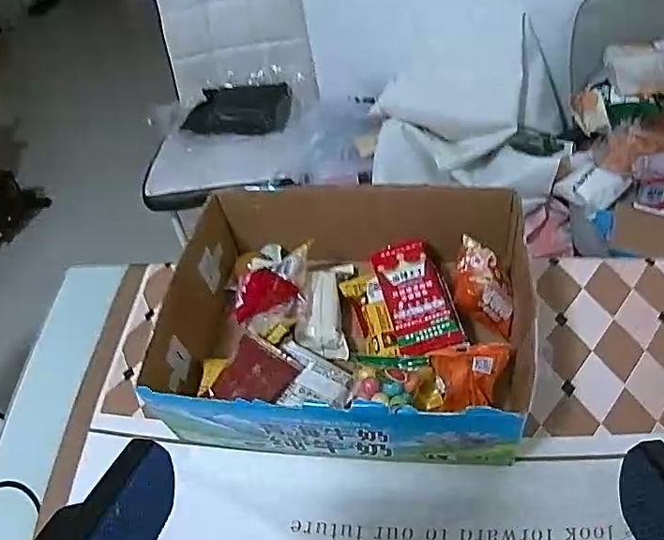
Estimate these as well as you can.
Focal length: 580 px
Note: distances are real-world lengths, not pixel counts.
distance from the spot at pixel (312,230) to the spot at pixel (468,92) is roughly 0.6 metres
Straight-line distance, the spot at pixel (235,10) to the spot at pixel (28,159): 1.5 metres.
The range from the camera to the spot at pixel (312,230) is 0.6 metres.
